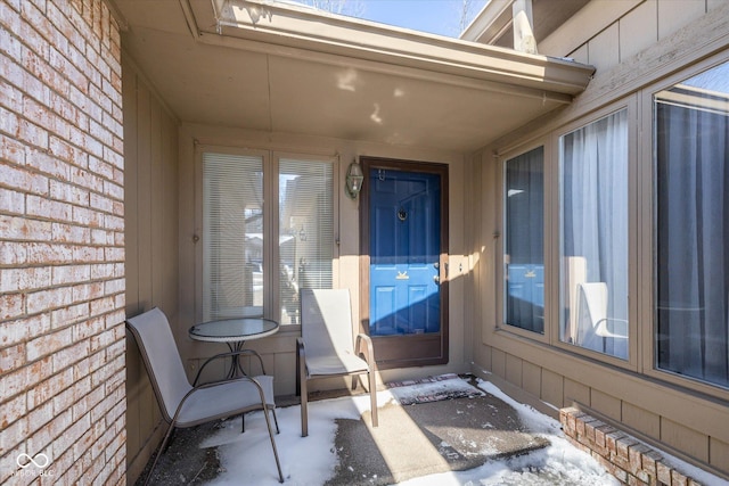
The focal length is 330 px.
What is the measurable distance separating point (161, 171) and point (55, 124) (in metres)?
1.35

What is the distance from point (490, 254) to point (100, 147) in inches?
124

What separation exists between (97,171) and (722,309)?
3.09 metres

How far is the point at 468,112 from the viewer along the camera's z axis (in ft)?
8.70

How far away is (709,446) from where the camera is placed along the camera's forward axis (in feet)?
5.65

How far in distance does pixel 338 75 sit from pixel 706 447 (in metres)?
2.94

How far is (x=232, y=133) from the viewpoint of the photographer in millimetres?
3012

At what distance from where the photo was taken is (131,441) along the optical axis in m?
1.85

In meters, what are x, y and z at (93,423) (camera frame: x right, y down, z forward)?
(-1.07, 0.71, 1.29)

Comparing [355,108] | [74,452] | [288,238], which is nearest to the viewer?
[74,452]

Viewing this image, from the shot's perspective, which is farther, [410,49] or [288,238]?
[288,238]

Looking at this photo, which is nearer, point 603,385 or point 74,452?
point 74,452

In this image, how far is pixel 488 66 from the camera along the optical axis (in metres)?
2.12

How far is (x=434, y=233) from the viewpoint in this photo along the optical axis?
142 inches

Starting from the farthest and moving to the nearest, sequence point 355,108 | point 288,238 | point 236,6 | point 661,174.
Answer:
1. point 288,238
2. point 355,108
3. point 661,174
4. point 236,6

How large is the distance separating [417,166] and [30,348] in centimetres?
320

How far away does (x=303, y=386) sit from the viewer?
2.32 m

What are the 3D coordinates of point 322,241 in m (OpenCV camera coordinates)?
(-0.41, -0.01, 3.26)

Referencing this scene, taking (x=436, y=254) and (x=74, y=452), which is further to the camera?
(x=436, y=254)

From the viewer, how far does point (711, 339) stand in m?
1.77

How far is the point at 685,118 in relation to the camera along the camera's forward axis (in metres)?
1.88

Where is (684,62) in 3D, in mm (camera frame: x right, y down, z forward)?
(1781, -1010, 1832)

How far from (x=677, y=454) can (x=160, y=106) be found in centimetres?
395
